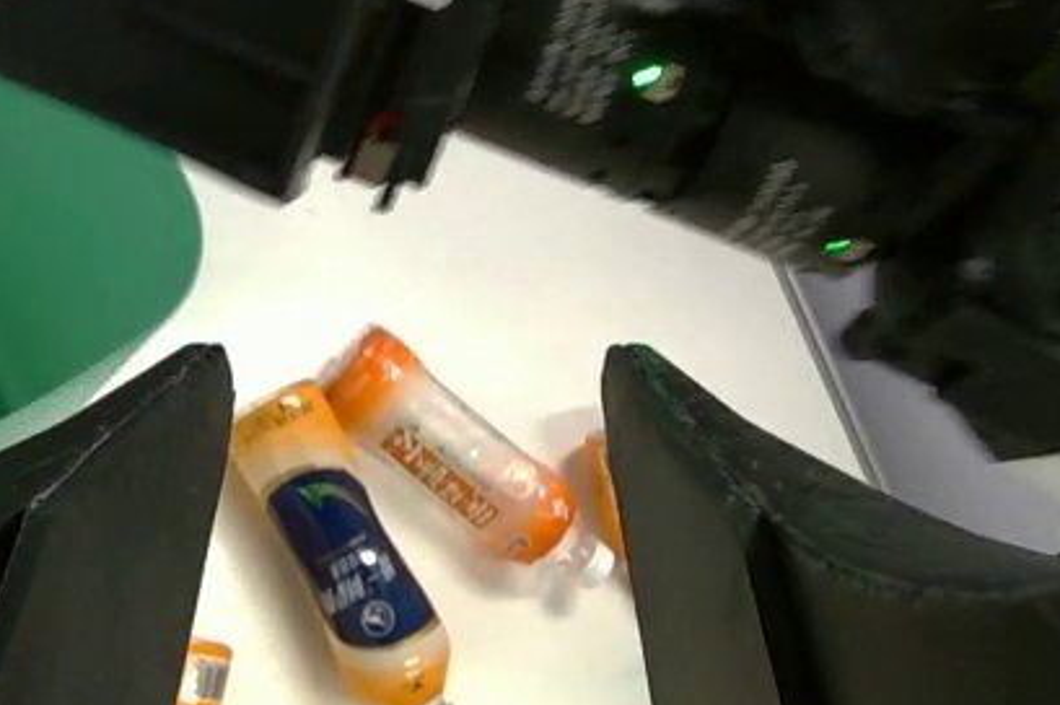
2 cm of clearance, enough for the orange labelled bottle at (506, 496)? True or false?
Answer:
False
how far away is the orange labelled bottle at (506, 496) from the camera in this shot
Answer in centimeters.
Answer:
Approximately 62.1 cm
